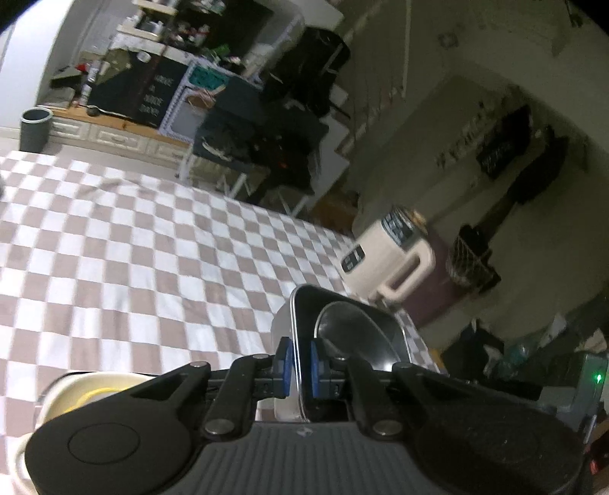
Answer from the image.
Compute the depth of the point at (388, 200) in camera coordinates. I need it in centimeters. 271.9 cm.
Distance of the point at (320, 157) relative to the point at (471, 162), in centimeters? 133.8 cm.
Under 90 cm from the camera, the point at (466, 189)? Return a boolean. False
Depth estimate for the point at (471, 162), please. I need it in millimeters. 2021 mm.
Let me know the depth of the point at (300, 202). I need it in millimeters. 2097 mm.
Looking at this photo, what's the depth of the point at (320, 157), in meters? 2.243 m.
